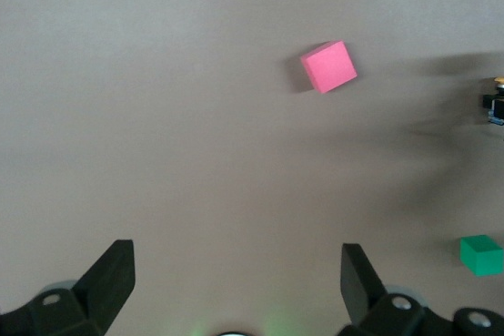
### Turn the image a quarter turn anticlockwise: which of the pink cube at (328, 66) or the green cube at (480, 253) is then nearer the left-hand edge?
the pink cube

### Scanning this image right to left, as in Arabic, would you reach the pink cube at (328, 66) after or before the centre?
before

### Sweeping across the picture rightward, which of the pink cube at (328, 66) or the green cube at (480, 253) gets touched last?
the green cube

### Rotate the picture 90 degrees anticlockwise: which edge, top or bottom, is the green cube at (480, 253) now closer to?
top

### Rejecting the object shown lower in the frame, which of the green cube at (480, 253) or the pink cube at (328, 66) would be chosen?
the pink cube

